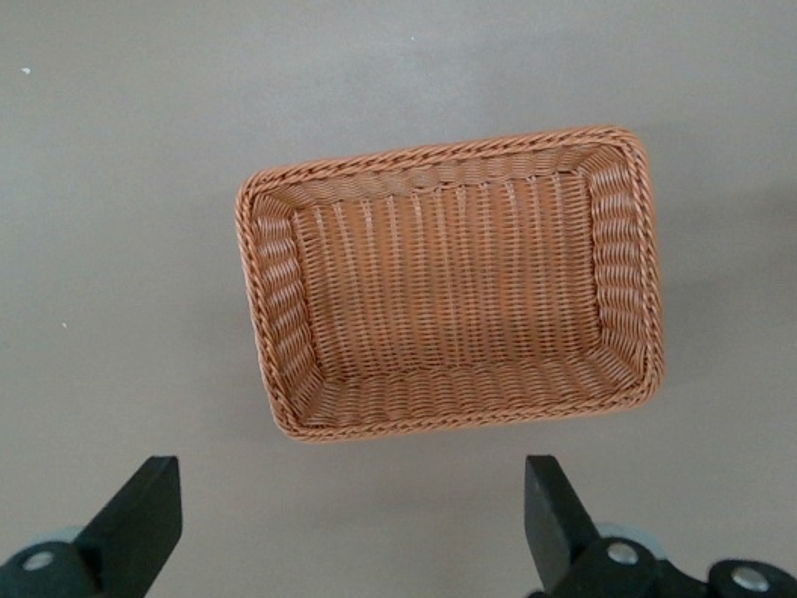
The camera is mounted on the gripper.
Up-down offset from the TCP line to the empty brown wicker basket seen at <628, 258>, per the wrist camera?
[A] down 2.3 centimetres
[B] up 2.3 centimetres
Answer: B
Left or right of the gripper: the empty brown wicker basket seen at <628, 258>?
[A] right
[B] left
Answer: A
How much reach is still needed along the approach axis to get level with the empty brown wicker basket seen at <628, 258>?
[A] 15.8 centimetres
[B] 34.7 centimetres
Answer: B
